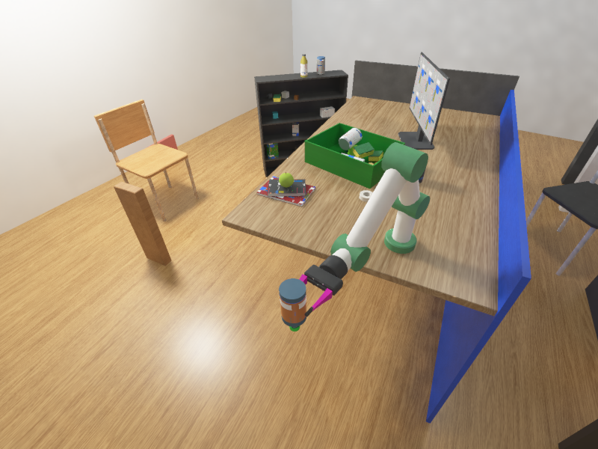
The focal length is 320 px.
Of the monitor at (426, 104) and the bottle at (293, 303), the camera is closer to the bottle.
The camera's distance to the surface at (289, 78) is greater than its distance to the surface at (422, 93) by 100 cm.
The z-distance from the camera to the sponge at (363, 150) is 157 cm.
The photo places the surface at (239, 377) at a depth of 170 cm.
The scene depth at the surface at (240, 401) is 160 cm.
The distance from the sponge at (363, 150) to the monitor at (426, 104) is 44 cm.
